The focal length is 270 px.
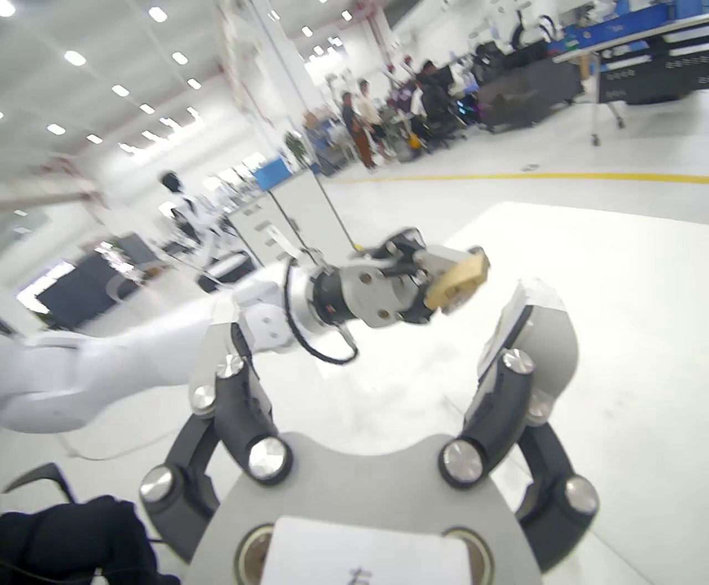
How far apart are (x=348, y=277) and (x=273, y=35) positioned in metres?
6.259

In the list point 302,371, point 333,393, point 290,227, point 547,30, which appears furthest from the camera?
point 547,30

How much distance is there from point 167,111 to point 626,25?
23.050 feet

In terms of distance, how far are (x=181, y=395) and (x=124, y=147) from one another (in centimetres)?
567.9

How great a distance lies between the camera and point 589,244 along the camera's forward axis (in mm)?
436

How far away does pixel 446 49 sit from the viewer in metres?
5.177

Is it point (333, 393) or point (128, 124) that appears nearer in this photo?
point (333, 393)

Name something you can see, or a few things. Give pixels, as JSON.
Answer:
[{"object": "padlock", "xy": [458, 276]}]

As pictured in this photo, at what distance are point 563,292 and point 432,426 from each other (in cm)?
27.7

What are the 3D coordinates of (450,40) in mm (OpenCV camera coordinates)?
(1774, -4797, 5041)

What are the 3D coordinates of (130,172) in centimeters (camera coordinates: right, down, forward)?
(-480.4, -223.5, 511.8)

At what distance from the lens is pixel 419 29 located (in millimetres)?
5385

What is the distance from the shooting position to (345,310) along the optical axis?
23.0 cm

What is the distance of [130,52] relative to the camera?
11.667 ft

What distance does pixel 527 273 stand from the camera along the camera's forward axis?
0.448m

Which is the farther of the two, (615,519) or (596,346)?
(596,346)

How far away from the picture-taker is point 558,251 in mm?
454

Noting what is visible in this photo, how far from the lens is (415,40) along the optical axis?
555.8 cm
